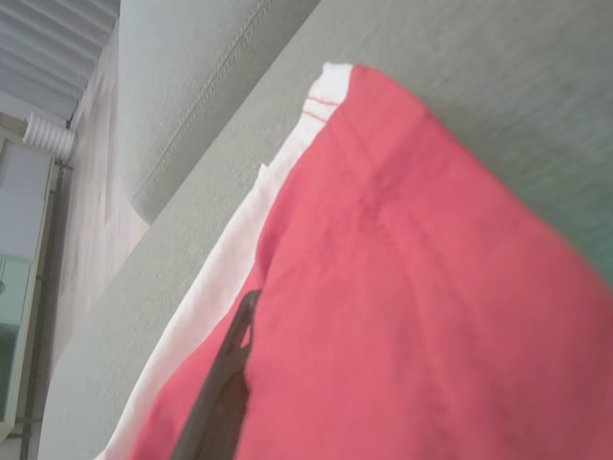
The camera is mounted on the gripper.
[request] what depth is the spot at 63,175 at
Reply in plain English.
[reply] The distance between the lens and the spot at 63,175 is 2.95 m.
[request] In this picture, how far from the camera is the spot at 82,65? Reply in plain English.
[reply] The picture puts the spot at 82,65 at a depth of 3.24 m.
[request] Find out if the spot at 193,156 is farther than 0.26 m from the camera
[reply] Yes
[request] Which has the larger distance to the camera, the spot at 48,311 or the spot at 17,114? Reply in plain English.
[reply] Of the spot at 48,311 and the spot at 17,114, the more distant from the viewpoint is the spot at 17,114.
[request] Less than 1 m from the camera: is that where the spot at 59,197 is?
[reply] No
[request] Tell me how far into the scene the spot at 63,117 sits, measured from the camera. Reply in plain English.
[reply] From the lens, the spot at 63,117 is about 3.49 m away.
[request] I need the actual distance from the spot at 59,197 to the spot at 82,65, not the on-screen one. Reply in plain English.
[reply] The actual distance between the spot at 59,197 and the spot at 82,65 is close to 1.31 m.
